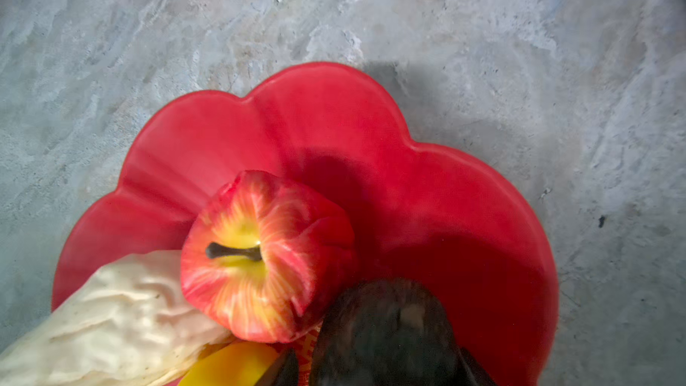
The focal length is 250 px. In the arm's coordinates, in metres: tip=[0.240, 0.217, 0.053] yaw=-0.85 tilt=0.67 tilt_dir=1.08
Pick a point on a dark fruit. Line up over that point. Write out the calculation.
Dark fruit: pixel (384, 323)
Spot straight below the gripper: (369, 361)
Gap right in the image: about 0.010 m
Gap up in the image: about 0.017 m
Image right, in the arm's axes = (cos(yaw), sin(yaw)) = (cos(-0.85), sin(-0.85)) = (0.660, -0.751)
Image up, in the arm's axes = (-sin(yaw), cos(yaw)) = (0.751, 0.660)
Move = gap right * image right + gap up * image up = 0.010 * (0.660, -0.751) + 0.017 * (0.751, 0.660) = (0.019, 0.004) m
Goal = tip + move = (0.240, 0.217) + (0.019, 0.004) = (0.259, 0.221) m
Length of the move = sqrt(0.019^2 + 0.004^2) = 0.019 m
Lined up already (within 0.02 m)? 0.019 < 0.02, so yes
